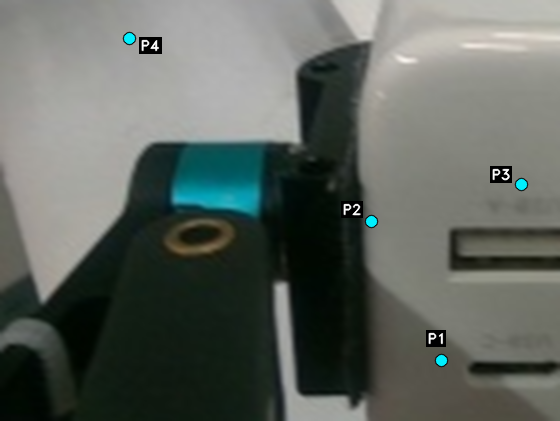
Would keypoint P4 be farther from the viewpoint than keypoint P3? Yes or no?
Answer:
yes
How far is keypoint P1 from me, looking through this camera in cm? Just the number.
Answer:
8.9
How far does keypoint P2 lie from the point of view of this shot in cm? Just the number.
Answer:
8.3
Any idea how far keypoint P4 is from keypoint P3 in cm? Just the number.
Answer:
33.7
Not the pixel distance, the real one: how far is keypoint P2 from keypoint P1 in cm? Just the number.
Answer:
1.9
